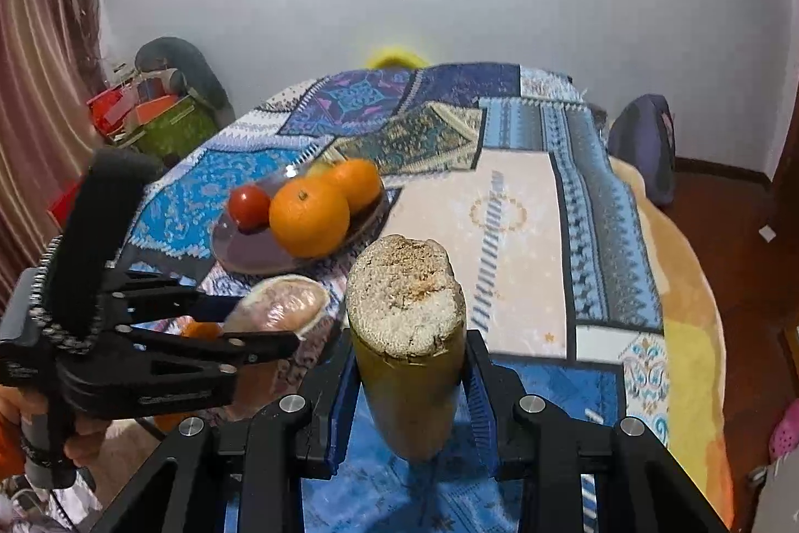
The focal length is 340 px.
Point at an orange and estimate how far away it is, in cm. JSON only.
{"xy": [309, 217], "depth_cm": 24.5}
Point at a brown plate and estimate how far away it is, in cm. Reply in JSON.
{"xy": [254, 254], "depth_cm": 31.6}
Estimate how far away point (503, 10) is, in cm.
100.3
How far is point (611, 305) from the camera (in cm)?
22.4
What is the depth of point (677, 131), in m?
1.138
